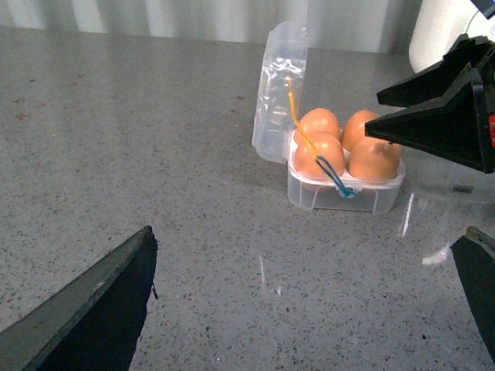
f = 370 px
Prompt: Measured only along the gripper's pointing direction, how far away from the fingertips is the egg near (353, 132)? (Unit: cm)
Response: 22.6 centimeters

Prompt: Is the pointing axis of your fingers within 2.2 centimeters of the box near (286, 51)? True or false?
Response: true

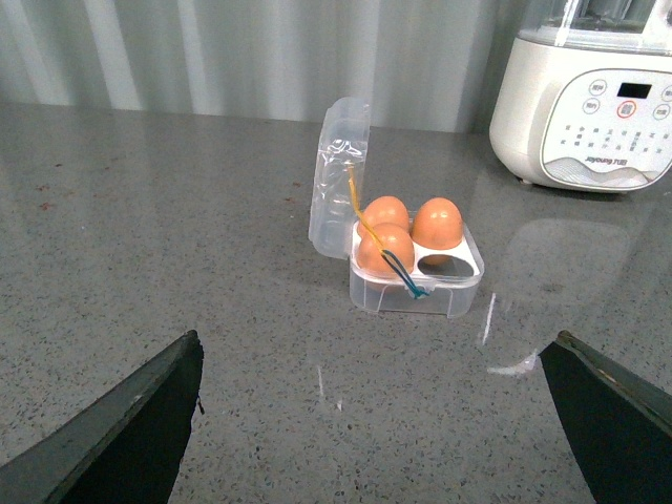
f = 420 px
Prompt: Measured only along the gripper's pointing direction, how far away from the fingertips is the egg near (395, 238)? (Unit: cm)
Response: 19.0 centimeters

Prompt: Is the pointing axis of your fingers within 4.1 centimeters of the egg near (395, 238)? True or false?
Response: false

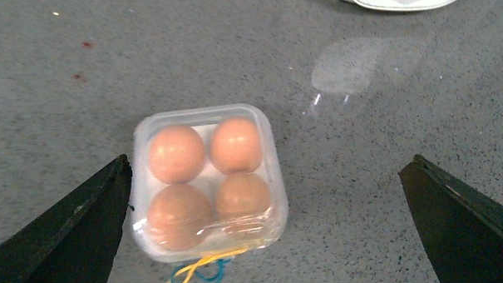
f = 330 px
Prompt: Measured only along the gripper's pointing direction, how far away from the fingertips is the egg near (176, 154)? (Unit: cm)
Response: 9.6 centimeters

